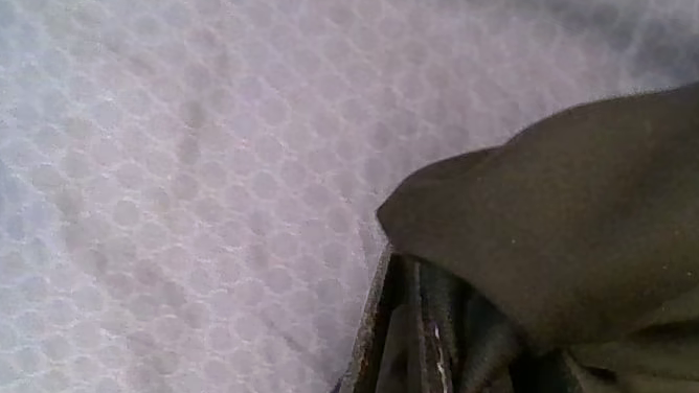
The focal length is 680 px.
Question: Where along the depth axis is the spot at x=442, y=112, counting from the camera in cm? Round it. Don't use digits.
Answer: eighteen centimetres

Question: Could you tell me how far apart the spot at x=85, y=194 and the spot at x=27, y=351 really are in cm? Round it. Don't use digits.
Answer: four centimetres

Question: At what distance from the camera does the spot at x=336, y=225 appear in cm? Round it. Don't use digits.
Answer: eighteen centimetres

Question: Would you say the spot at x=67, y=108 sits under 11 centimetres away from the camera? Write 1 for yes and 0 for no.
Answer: 0

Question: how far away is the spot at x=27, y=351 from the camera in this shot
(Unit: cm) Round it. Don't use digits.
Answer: seventeen centimetres

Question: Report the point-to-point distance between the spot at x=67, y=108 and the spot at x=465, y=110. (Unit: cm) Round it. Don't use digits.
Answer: ten centimetres

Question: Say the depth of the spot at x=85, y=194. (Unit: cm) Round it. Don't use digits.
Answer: seventeen centimetres

